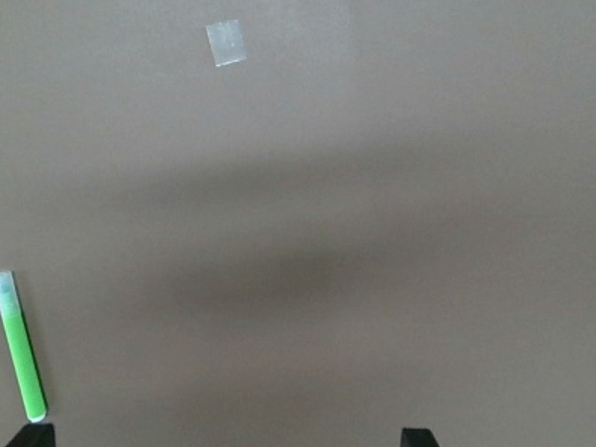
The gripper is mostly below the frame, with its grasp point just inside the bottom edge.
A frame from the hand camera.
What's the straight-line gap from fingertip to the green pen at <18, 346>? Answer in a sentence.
The distance separating the green pen at <18, 346> from the fingertips is 372 mm.
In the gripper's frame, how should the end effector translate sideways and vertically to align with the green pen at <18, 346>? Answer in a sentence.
The in-plane displacement from the gripper axis to the green pen at <18, 346> amounts to 194 mm to the left and 71 mm down.
